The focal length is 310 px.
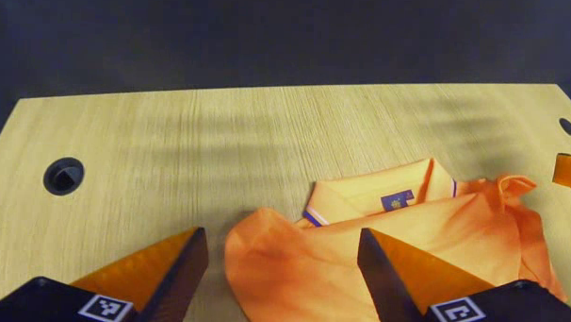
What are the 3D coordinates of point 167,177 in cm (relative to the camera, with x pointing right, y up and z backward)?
(-12.8, -2.4, -31.3)

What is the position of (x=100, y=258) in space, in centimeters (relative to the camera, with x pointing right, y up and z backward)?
(-17.9, -11.8, -24.5)

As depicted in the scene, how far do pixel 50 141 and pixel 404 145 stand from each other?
46.9cm

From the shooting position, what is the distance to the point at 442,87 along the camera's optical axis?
1.494 feet

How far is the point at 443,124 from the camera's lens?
400mm

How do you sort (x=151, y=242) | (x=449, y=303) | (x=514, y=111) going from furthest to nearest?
1. (x=514, y=111)
2. (x=151, y=242)
3. (x=449, y=303)

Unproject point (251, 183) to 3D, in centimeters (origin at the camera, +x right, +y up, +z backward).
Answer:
(-3.7, -2.8, -32.1)

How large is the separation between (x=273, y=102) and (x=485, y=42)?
1.185 feet

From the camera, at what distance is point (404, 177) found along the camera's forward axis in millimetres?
334

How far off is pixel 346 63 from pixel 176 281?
37.2 centimetres

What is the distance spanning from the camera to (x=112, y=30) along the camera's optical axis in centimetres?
27.8

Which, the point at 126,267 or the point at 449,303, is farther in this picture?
the point at 126,267

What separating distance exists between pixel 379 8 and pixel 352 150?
0.201 m

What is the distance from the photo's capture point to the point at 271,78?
0.397 metres

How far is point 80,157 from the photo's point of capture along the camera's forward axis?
0.308 m

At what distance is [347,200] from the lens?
309mm

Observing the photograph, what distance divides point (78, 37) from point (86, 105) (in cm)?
11.9

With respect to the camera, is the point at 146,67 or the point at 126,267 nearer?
the point at 126,267

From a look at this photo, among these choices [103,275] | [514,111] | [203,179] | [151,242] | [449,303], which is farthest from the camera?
[514,111]

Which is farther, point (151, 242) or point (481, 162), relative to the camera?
point (481, 162)

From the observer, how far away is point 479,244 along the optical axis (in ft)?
0.921

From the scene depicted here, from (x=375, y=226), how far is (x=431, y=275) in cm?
18.6

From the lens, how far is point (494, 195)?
0.993ft
